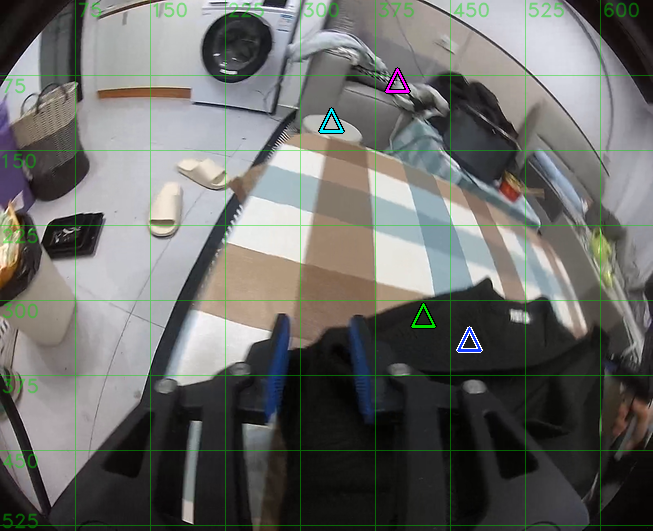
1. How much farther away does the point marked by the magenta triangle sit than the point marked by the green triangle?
About 100.7 centimeters
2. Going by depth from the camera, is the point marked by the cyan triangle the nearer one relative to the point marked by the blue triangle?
No
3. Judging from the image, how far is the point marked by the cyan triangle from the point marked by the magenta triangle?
About 60.5 centimeters
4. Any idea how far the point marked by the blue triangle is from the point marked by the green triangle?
About 5.4 centimeters
